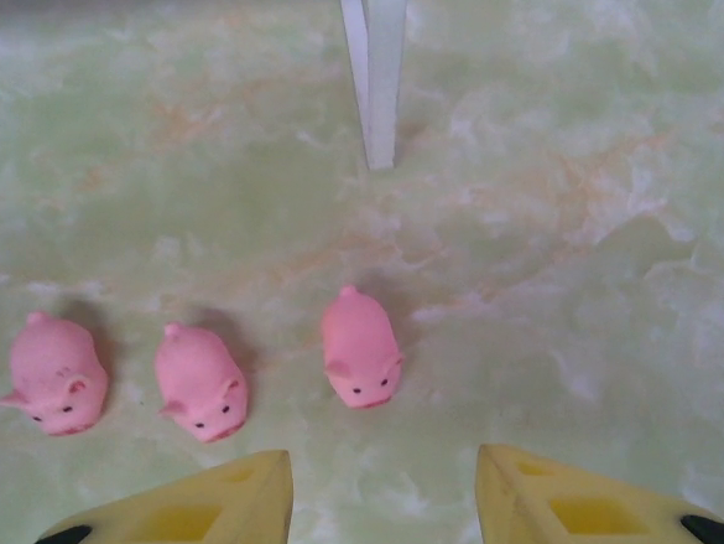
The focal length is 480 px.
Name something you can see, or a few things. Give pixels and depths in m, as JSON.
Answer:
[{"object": "end pig", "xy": [362, 347], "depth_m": 0.189}]

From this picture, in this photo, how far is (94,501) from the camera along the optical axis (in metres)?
0.20

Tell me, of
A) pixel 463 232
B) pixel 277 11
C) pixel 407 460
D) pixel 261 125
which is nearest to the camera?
pixel 407 460

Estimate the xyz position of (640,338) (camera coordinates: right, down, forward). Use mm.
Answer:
(127, 30, 214)

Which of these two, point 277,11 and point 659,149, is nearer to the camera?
point 659,149

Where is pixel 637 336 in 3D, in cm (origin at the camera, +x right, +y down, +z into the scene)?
(12.6, 2.9, 21.4)

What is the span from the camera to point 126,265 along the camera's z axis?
228 mm

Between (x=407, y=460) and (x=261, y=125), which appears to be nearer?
(x=407, y=460)

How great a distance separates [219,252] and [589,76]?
21.8cm

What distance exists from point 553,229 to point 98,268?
8.57 inches

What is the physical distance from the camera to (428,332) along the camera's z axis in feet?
0.71

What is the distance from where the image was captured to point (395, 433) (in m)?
0.20

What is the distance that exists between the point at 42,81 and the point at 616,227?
308 mm

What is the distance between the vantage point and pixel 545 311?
0.22 metres

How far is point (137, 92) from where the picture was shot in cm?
26.0

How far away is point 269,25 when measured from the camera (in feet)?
0.90

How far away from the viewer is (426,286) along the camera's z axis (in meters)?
0.22
